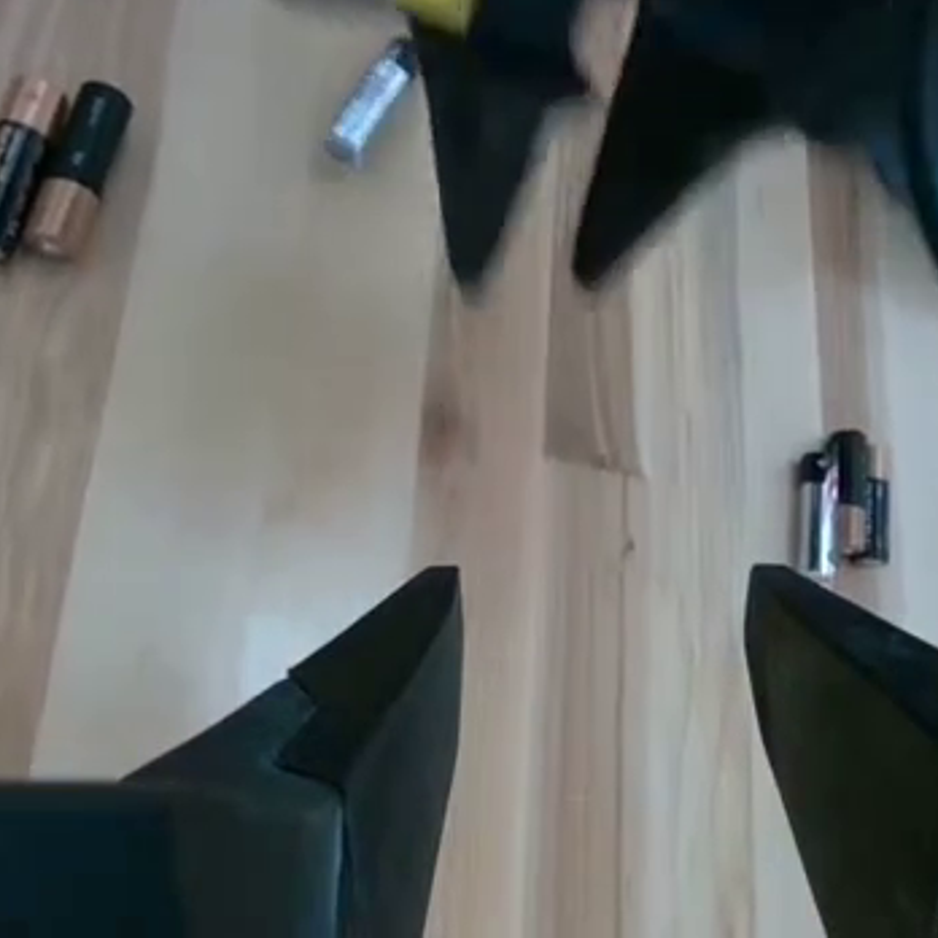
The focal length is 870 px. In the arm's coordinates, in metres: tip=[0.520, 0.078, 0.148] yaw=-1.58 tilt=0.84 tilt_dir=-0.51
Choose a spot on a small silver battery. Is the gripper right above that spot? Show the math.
Small silver battery: pixel (370, 101)
Spot straight below the gripper: (299, 695)
Error right in the image ≈ 0.000 m
Error up in the image ≈ 0.181 m
Image right, in the arm's axes = (cos(yaw), sin(yaw)) = (cos(-1.58), sin(-1.58)) = (-0.009, -1.000)
Image up, in the arm's axes = (-sin(yaw), cos(yaw)) = (1.000, -0.009)
Move = error right × image right + error up × image up = 0.000 × (-0.009, -1.000) + 0.181 × (1.000, -0.009) = (0.181, -0.002) m
New position = tip + move = (0.520, 0.078) + (0.181, -0.002) = (0.701, 0.076) m
Distance to move = √(0.181² + (-0.002)²) = 0.181 m
Lined up (within 0.02 m)? 0.181 ≥ 0.02, so no
